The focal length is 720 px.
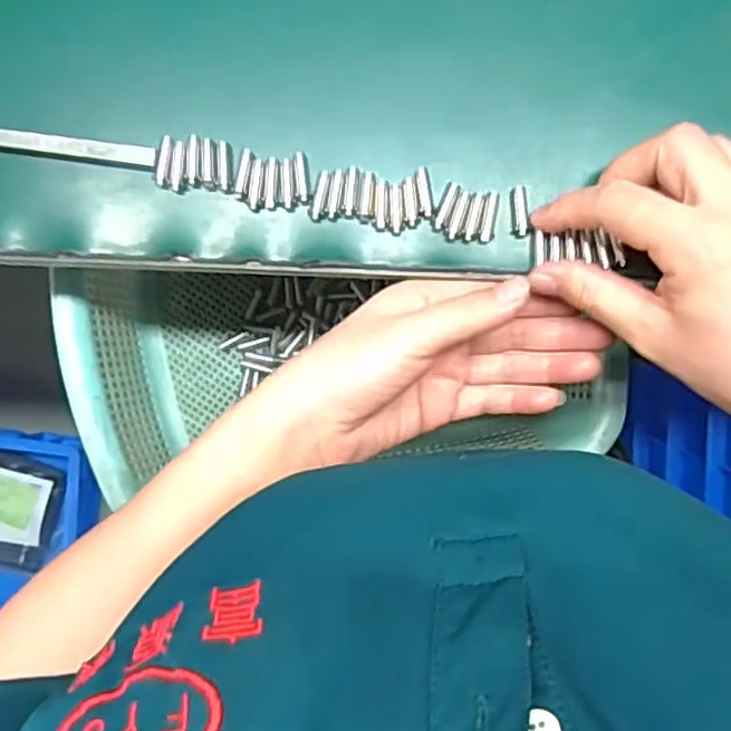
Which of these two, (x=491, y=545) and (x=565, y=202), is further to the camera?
(x=565, y=202)

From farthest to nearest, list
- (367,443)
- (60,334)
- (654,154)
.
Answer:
1. (60,334)
2. (367,443)
3. (654,154)

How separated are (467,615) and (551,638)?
23 mm

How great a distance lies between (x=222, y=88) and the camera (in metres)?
0.33

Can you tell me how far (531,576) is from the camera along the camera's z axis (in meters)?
0.20

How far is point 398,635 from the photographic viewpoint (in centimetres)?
19.3

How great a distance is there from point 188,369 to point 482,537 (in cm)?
30.1

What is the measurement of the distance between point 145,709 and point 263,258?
0.20m

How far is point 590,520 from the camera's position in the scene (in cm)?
21.9

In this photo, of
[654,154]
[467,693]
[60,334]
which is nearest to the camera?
[467,693]

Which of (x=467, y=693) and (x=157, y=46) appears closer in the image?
(x=467, y=693)

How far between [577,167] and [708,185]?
2.53 inches

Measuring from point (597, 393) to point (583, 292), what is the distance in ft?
0.40

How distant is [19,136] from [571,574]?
11.41 inches

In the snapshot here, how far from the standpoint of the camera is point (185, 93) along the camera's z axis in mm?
328

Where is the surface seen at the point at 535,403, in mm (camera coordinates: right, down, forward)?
(78, 19, 335)

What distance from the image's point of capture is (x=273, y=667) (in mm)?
188

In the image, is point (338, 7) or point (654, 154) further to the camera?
point (338, 7)

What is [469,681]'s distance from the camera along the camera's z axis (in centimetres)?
18.1

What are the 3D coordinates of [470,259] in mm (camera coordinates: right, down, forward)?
(47, -46, 325)

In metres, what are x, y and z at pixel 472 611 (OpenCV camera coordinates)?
(0.029, 0.067, 0.194)

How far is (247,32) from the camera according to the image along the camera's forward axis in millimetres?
328

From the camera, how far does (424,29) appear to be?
1.072 feet
